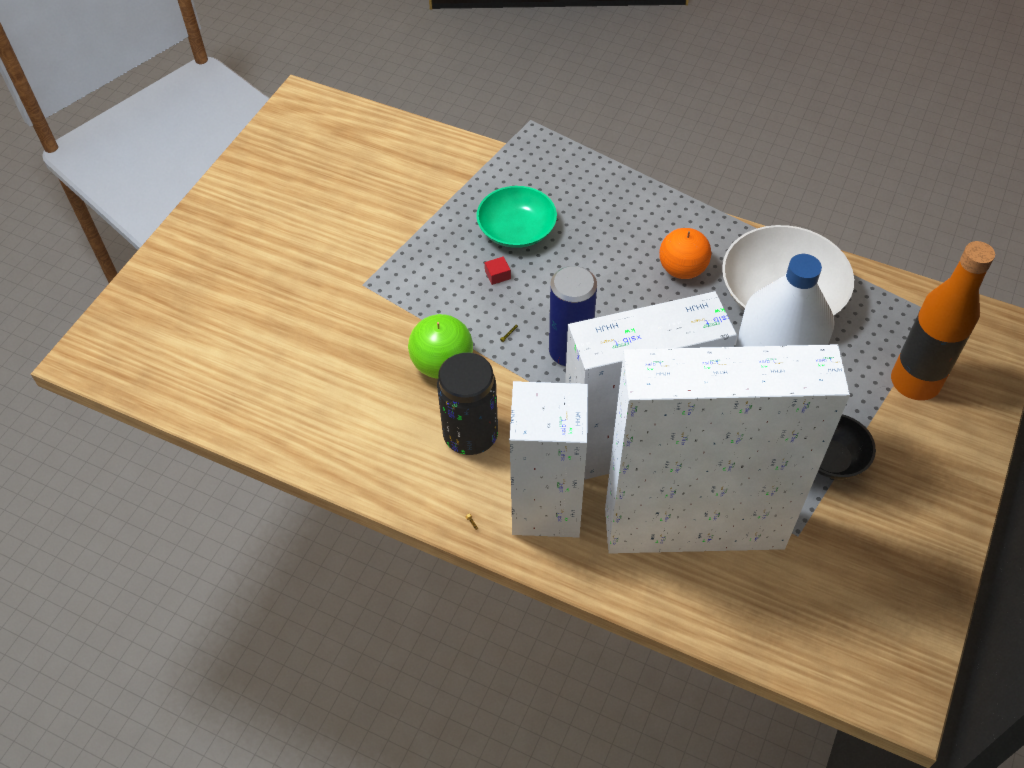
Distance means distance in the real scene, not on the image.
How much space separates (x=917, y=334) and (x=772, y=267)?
238 mm

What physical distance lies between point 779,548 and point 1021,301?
1708mm

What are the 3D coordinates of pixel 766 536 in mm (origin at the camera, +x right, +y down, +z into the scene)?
(272, 163, 1189)

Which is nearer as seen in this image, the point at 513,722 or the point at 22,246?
the point at 513,722

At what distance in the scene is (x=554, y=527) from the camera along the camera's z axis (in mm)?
1210

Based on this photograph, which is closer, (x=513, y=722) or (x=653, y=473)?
(x=653, y=473)

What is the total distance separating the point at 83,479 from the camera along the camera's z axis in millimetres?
2371

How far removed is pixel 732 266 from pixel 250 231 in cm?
63.7

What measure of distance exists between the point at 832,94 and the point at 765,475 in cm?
222.6

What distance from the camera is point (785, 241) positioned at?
56.27 inches

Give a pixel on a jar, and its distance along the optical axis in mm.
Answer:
[468,403], 1202 mm

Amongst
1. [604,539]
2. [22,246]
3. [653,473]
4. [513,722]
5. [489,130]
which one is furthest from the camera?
[489,130]

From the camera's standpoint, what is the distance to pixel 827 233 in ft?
9.00

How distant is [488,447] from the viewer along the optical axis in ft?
4.21

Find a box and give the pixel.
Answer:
[719, 445]

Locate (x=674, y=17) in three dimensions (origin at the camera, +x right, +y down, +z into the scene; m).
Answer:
(0.471, -1.061, 3.225)

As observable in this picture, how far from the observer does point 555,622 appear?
2174 millimetres

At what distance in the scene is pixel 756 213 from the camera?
2783 millimetres

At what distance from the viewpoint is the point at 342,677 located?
83.34 inches
